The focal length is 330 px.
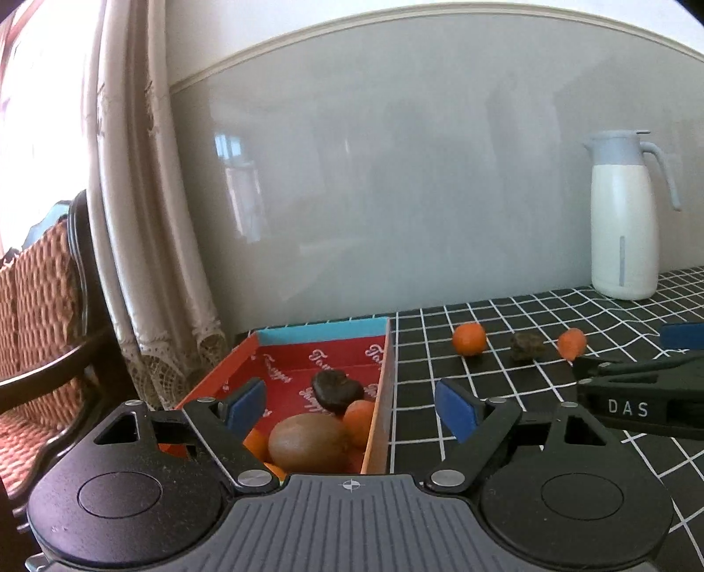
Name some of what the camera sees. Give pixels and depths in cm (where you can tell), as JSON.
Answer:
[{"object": "wicker chair", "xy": [40, 330]}, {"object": "open red box", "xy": [323, 330], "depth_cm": 37.6}, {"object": "kiwi", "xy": [308, 441], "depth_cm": 20.9}, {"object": "lace curtain", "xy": [144, 220]}, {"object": "dark wrinkled fruit", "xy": [336, 389], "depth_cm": 29.1}]

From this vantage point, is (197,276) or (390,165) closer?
(390,165)

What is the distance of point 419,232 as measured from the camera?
52.8 centimetres

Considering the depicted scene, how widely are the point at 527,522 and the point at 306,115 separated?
0.596 meters

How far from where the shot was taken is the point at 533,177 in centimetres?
46.6

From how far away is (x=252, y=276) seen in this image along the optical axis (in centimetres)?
60.0

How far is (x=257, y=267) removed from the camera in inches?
23.39

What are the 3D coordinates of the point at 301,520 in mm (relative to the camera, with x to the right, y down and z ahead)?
(-9, 38, 49)

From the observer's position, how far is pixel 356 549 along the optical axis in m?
0.042

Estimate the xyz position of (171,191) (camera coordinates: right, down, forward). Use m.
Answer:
(-0.328, -0.206, 0.503)

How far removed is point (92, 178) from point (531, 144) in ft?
2.534

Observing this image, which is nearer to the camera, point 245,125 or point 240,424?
point 240,424

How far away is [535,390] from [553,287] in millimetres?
326

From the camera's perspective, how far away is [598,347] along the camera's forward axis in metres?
0.301

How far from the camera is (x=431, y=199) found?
1.670 ft

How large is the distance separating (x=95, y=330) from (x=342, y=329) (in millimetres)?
545

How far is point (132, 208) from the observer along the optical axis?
462mm
